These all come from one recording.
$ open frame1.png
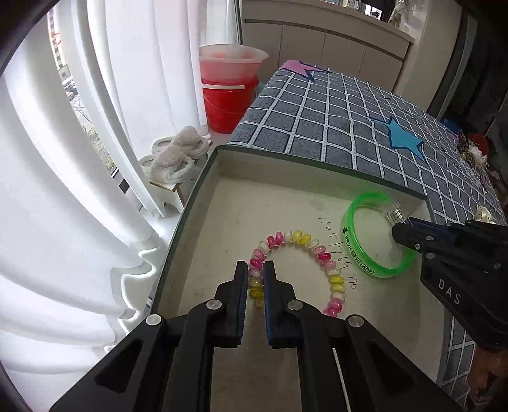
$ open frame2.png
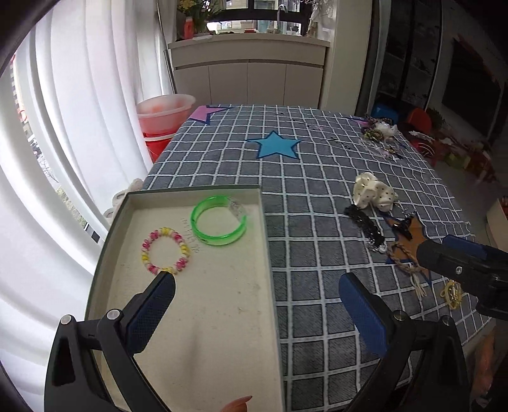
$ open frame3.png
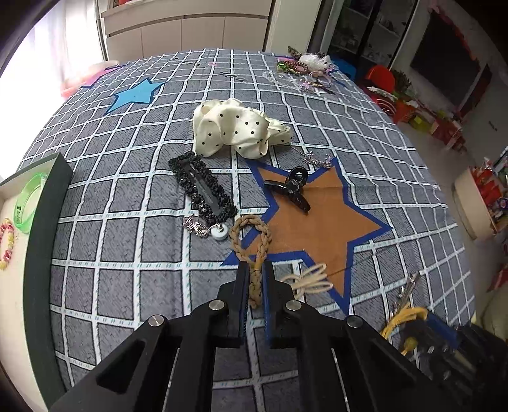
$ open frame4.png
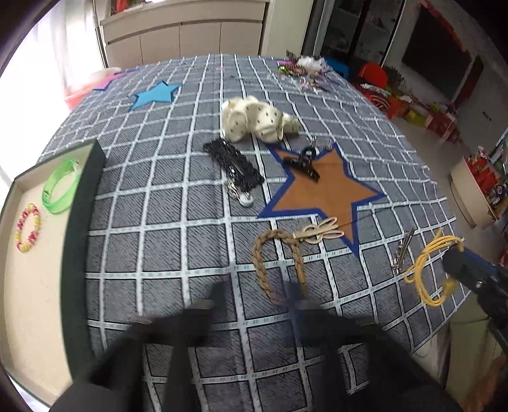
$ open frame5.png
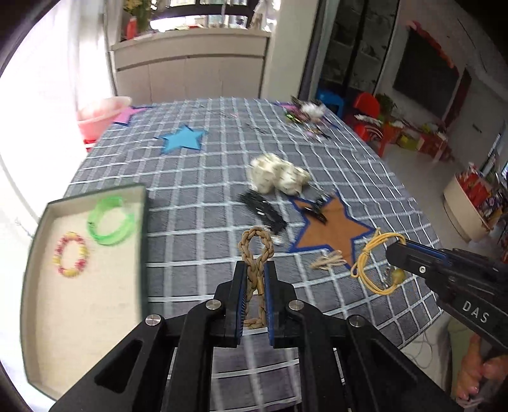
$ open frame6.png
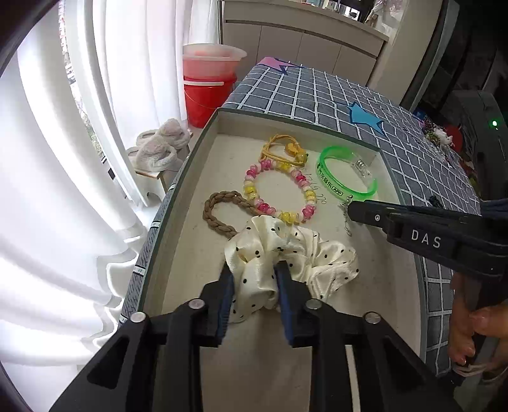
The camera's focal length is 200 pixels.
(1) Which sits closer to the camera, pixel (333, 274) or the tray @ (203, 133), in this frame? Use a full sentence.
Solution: Looking at pixel (333, 274) and the tray @ (203, 133), the camera sits closer to pixel (333, 274).
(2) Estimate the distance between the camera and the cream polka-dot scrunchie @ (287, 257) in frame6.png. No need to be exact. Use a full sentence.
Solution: Along the camera's viewing axis, the cream polka-dot scrunchie @ (287, 257) in frame6.png is 11 centimeters out.
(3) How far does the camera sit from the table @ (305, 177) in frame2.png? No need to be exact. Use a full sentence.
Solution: The table @ (305, 177) in frame2.png sits 34 centimeters from the camera.
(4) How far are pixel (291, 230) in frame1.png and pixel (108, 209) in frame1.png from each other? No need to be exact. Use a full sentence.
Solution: Measured point to point, pixel (291, 230) in frame1.png and pixel (108, 209) in frame1.png are 51 centimeters apart.
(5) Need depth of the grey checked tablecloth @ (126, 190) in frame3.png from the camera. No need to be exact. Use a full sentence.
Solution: In camera coordinates, the grey checked tablecloth @ (126, 190) in frame3.png has a depth of 15 centimeters.
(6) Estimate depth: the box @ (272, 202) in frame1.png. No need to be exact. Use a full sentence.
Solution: The camera depth at the box @ (272, 202) in frame1.png is 16 centimeters.
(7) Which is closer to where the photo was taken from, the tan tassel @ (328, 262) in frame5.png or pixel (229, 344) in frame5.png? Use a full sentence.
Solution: Between the tan tassel @ (328, 262) in frame5.png and pixel (229, 344) in frame5.png, the one more in the foreground is pixel (229, 344) in frame5.png.
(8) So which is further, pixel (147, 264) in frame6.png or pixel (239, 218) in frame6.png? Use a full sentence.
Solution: Comparing how far pixel (147, 264) in frame6.png and pixel (239, 218) in frame6.png are from the camera, the farther is pixel (239, 218) in frame6.png.
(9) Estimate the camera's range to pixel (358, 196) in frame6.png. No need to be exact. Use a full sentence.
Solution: Seen from the camera, pixel (358, 196) in frame6.png lies at a depth of 18 centimeters.
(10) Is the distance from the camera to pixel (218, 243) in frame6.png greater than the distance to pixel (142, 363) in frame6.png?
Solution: Yes
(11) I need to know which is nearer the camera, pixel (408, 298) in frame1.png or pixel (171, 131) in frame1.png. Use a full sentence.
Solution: When pixel (408, 298) in frame1.png and pixel (171, 131) in frame1.png are compared by distance to the camera, the closer is pixel (408, 298) in frame1.png.
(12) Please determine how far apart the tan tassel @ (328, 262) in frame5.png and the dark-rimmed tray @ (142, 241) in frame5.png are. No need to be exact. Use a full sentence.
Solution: The dark-rimmed tray @ (142, 241) in frame5.png lies at a distance from the tan tassel @ (328, 262) in frame5.png of about 23 centimeters.
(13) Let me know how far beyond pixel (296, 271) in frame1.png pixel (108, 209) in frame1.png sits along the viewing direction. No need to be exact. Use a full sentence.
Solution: The extra depth of pixel (108, 209) in frame1.png over pixel (296, 271) in frame1.png is 29 centimeters.
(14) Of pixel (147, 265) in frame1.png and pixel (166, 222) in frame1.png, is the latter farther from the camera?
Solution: Yes
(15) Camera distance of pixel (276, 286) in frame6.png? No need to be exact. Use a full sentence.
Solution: Pixel (276, 286) in frame6.png is at a depth of 10 centimeters.
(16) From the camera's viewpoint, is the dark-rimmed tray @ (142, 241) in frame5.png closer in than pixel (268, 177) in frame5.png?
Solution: Yes
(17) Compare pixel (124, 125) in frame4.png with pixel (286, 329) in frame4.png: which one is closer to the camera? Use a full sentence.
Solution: Looking at pixel (124, 125) in frame4.png and pixel (286, 329) in frame4.png, the camera sits closer to pixel (286, 329) in frame4.png.
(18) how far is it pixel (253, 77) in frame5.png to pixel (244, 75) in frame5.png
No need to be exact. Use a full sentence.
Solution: The real-world distance between pixel (253, 77) in frame5.png and pixel (244, 75) in frame5.png is approximately 7 centimeters.
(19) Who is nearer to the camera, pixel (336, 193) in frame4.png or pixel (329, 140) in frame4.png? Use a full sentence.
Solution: In the comparison between pixel (336, 193) in frame4.png and pixel (329, 140) in frame4.png, the closer to the camera is pixel (336, 193) in frame4.png.
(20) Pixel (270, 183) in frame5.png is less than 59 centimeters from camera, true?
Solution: Yes
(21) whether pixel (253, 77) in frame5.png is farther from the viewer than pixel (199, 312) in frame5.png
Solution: Yes
